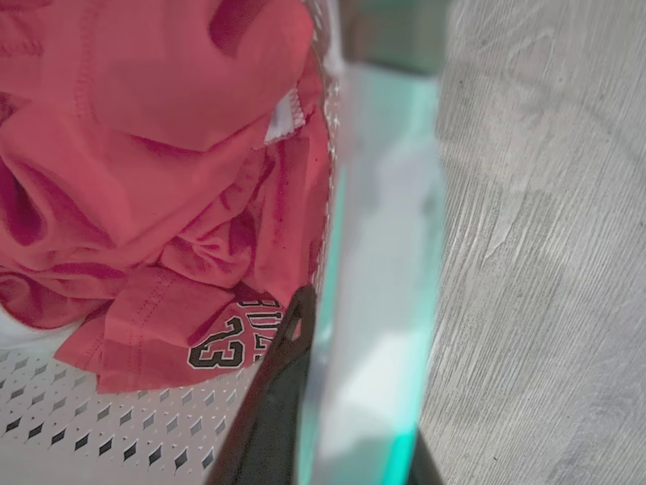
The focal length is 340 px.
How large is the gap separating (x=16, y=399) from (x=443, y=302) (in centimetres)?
28.4

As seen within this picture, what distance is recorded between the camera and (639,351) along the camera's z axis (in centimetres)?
27.0

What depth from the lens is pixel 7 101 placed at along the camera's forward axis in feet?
0.443

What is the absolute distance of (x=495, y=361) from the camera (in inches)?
11.57

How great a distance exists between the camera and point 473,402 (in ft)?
1.018

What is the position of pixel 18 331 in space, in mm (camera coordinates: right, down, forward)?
(-162, 47, 175)

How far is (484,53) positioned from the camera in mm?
233

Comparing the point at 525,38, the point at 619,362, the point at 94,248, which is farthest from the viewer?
the point at 619,362

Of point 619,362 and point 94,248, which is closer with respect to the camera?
point 94,248

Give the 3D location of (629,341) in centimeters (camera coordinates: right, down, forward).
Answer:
(24.7, 8.0, 26.9)

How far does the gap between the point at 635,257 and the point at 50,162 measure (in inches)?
14.43

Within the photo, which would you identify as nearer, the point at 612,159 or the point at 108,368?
the point at 108,368

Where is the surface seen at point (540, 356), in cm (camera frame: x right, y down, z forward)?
(18.3, 9.6, 28.6)

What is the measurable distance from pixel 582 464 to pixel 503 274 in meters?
0.214

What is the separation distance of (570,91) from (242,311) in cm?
26.0

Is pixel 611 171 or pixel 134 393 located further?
pixel 611 171

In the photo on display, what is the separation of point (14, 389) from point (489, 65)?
350 mm

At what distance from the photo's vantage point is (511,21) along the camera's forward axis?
225mm

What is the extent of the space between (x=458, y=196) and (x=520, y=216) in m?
0.049

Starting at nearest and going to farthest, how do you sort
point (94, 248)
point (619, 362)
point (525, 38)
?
point (94, 248) < point (525, 38) < point (619, 362)

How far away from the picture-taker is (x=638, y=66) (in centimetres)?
22.0

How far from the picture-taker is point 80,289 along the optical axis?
0.583ft

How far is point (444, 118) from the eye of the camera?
24.7cm
